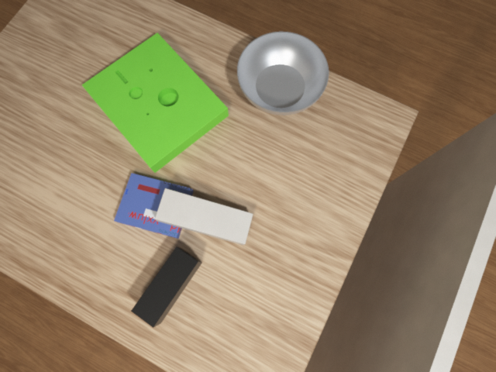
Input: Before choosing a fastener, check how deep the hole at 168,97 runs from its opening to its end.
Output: 1.7 centimeters.
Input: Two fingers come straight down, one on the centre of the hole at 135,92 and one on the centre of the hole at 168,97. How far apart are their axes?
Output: 5.6 centimeters.
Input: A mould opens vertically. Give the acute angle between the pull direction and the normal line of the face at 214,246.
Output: 0 degrees.
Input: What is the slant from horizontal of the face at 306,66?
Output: 43 degrees.
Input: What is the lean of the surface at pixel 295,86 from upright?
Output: 90 degrees.
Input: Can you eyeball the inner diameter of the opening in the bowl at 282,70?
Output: 14.9 centimeters.
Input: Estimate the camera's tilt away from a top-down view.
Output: 15 degrees.
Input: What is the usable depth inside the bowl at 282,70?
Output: 4.6 centimeters.
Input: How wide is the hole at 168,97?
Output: 3.5 centimeters.
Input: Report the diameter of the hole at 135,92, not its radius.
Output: 2.3 centimeters.
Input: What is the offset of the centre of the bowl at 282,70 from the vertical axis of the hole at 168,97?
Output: 19.6 centimeters.
